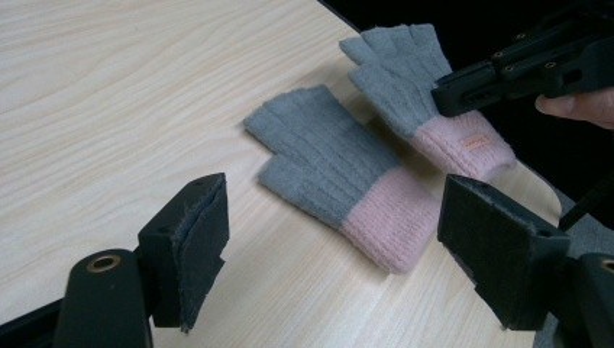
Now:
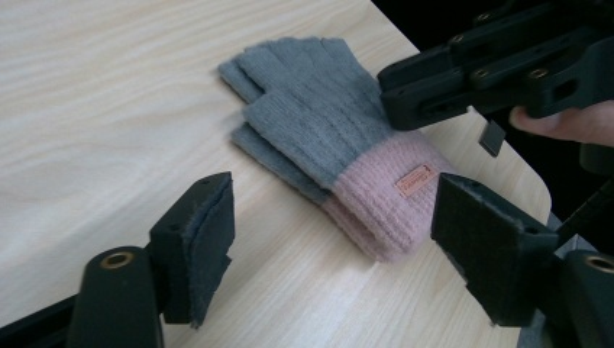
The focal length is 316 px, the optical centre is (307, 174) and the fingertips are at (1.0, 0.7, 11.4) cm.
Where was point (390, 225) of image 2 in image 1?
[397, 241]
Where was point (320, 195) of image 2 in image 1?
[336, 220]
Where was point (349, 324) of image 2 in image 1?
[370, 330]
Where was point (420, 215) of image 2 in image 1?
[420, 230]
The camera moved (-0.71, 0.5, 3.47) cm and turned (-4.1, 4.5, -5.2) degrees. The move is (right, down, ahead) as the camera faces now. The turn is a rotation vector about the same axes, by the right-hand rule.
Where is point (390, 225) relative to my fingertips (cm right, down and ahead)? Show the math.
Same point in image 1: (397, 241)
Lens distortion: small
Without the rotation = (397, 241) rotated by (4.1, -4.5, 5.2) degrees = (365, 223)
Disparity in x = 365 - 390 = -25 px
Pixels from centre = 365 - 307 = 58 px
Depth = (focal length * move right - pixels from centre * move ahead) / disparity = (316 * (-0.71) - 58 * 3.47) / (-25) = (-224.36 - 201.26) / (-25) = -425.62 / (-25) = 17.0 cm
Right of the camera = (x - centre x) * depth / focal length = (390 - 307) * 17.0 / 316 = 4.5 cm
Down from the camera = (y - centre y) * depth / focal length = (225 - 174) * 17.0 / 316 = 2.7 cm
From the fingertips = (right, down, depth) - fingertips = (4.5, 2.7, 17.0) - (1.0, 0.7, 11.4) = (3.5, 2.0, 5.6) cm
Between the fingers? no
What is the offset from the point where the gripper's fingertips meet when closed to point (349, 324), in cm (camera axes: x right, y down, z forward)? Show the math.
Same point in image 1: (370, 330)
Lens distortion: small
Without the rotation = (370, 330) rotated by (4.1, -4.5, 5.2) degrees = (330, 305)
Disparity in x = 330 - 349 = -19 px
Pixels from centre = 330 - 307 = 23 px
Depth = (focal length * move right - pixels from centre * move ahead) / disparity = (316 * (-0.71) - 23 * 3.47) / (-19) = (-224.36 - 79.81) / (-19) = -304.17 / (-19) = 16.0 cm
Right of the camera = (x - centre x) * depth / focal length = (349 - 307) * 16.0 / 316 = 2.1 cm
Down from the camera = (y - centre y) * depth / focal length = (324 - 174) * 16.0 / 316 = 7.6 cm
From the fingertips = (right, down, depth) - fingertips = (2.1, 7.6, 16.0) - (1.0, 0.7, 11.4) = (1.1, 6.9, 4.6) cm
Between the fingers? no
